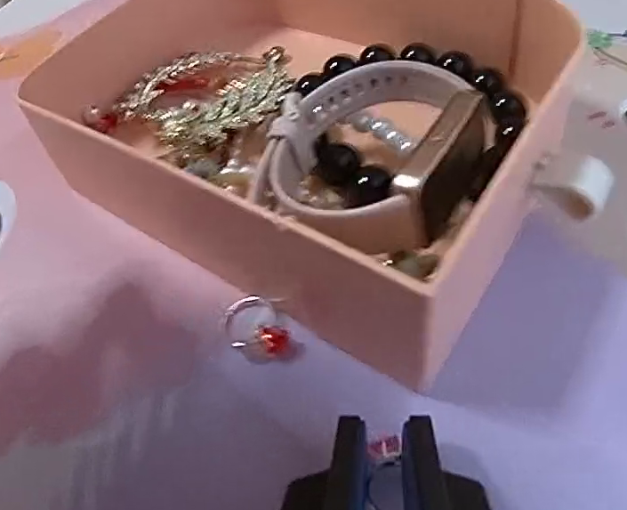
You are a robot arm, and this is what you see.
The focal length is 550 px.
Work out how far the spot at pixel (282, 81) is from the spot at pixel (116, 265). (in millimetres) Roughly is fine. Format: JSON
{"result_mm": 95}
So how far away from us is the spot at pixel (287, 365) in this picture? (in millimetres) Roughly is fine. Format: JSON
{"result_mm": 149}
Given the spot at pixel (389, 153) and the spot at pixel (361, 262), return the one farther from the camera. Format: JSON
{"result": "spot at pixel (389, 153)"}
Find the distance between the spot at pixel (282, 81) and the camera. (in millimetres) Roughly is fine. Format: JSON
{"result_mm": 209}
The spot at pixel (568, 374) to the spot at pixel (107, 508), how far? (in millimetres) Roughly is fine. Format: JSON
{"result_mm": 133}
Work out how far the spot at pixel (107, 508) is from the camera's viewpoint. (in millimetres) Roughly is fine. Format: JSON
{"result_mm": 130}
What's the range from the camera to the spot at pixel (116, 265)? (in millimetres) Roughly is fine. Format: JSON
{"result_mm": 180}
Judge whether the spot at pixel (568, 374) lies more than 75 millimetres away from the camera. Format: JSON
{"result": true}
